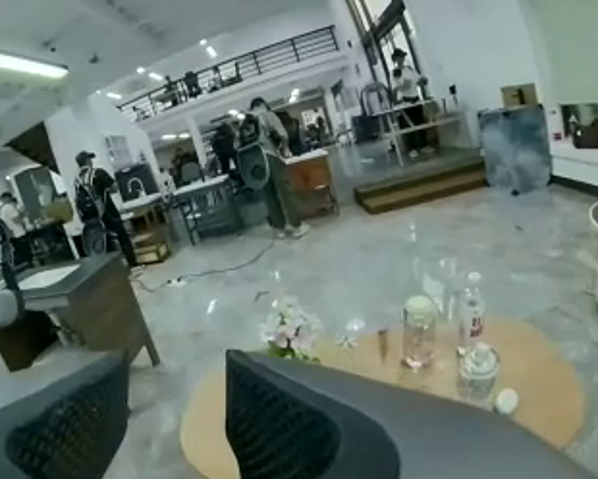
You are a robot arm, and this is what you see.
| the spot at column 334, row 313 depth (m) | 1.856 |
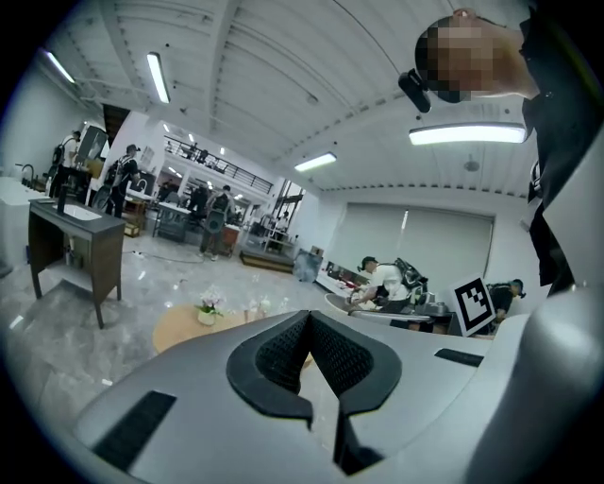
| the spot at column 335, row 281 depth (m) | 3.457 |
